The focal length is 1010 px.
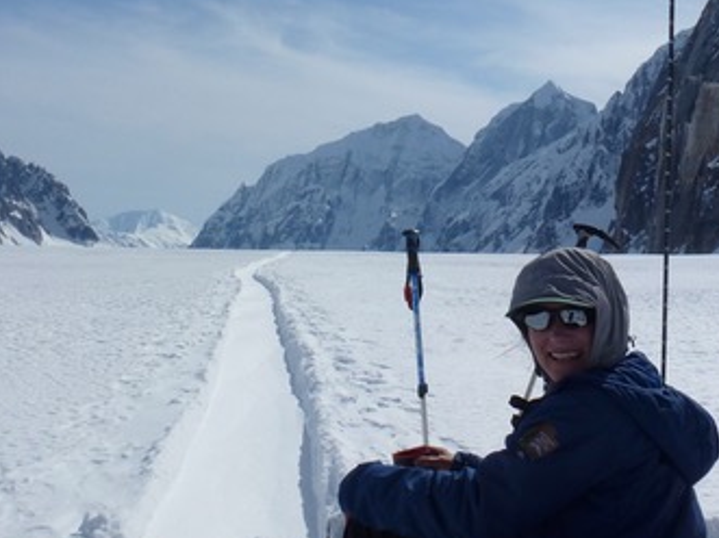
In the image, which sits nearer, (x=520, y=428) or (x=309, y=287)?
(x=520, y=428)

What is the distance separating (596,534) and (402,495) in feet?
2.09

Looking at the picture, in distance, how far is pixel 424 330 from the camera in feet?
52.9

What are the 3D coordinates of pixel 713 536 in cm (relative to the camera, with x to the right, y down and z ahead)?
(185, 139, 540)

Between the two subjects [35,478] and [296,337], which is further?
[296,337]

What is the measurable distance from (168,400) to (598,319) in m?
7.27

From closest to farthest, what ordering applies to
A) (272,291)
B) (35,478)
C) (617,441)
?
(617,441) → (35,478) → (272,291)

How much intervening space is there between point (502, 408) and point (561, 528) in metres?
6.19

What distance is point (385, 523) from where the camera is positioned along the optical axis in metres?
3.49

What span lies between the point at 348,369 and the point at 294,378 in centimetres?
63

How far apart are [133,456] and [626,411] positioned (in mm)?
5325

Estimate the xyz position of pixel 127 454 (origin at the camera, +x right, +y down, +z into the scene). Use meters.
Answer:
(-1.74, 1.38, 7.74)

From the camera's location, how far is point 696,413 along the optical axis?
320 cm

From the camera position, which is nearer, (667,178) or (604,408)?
(604,408)

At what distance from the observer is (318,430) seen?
8581mm

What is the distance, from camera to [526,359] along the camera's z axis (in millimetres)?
13240

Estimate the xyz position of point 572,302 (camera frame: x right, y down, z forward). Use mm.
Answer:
(673, 104, 3220)

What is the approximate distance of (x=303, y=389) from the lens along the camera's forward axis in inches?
431

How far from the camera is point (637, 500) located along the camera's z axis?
3.15 meters

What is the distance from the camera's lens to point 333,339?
585 inches

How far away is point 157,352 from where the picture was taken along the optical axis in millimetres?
13275

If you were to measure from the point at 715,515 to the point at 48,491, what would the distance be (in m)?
4.07

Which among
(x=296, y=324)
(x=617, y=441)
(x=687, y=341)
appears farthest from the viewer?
(x=296, y=324)
